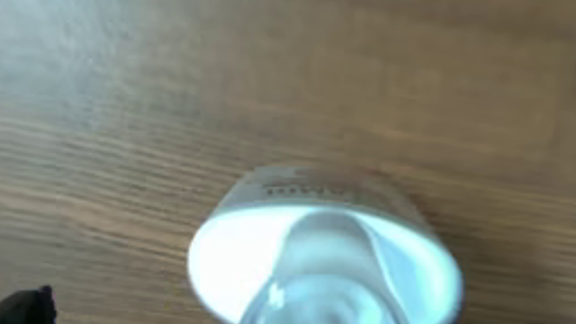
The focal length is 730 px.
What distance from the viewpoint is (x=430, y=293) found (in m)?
0.17

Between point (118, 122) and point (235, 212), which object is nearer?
point (235, 212)

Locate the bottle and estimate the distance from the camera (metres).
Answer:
(322,304), 0.125 metres

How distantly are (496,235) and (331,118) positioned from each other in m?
0.07

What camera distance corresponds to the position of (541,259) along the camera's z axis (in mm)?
261

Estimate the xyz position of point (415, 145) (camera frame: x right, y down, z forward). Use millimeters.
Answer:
(46, -6, 260)

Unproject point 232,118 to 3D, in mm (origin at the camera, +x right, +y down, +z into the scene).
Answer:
(-19, -16, 264)

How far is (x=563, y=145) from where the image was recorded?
0.26 m

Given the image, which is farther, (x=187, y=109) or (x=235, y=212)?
(x=187, y=109)

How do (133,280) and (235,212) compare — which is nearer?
(235,212)

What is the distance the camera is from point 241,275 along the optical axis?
0.17 meters

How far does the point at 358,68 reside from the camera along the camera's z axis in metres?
0.26

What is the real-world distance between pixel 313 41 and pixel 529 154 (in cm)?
8.7

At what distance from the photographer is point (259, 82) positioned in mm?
262

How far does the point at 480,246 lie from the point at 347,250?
137 mm

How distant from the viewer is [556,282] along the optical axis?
26.1cm

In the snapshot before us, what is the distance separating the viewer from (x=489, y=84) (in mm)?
256
